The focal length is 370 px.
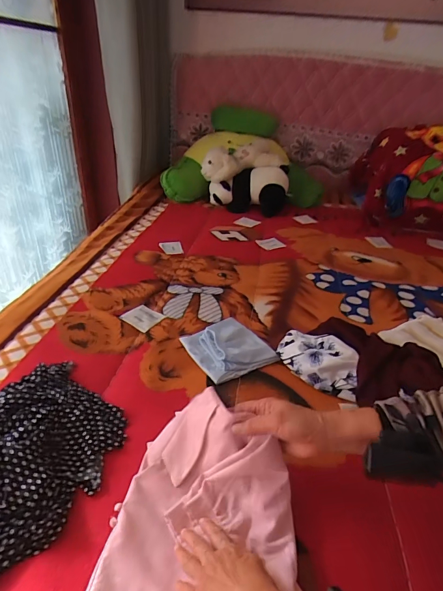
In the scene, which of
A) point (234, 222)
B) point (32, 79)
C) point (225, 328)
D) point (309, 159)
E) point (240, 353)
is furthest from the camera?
point (309, 159)

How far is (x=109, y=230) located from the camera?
119.4cm

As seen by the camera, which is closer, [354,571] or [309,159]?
[354,571]

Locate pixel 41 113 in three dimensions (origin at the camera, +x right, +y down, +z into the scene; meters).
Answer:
(-0.559, -0.565, 1.139)

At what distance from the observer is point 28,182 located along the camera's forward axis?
3.653 feet

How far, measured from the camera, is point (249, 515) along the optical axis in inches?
17.97

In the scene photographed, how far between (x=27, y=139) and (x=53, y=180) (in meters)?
0.167

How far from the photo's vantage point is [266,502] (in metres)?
0.447

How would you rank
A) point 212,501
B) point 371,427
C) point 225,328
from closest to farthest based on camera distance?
point 371,427, point 212,501, point 225,328

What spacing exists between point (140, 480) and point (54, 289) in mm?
568

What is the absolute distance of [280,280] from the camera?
100.8 centimetres

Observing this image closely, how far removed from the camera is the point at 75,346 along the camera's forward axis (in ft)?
2.394

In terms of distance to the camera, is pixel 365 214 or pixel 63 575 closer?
pixel 63 575

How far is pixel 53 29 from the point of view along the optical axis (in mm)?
1046

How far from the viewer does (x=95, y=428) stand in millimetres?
553

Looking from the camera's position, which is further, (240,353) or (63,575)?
(240,353)

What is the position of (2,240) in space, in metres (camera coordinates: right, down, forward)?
(-0.627, -0.157, 1.049)

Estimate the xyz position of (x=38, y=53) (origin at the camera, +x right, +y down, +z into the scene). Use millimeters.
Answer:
(-527, -696, 1058)

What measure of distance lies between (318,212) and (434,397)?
118.8cm

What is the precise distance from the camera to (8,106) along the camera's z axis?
992 millimetres

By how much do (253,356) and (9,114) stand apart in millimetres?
934

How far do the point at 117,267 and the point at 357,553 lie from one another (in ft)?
2.654

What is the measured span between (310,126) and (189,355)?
4.153ft
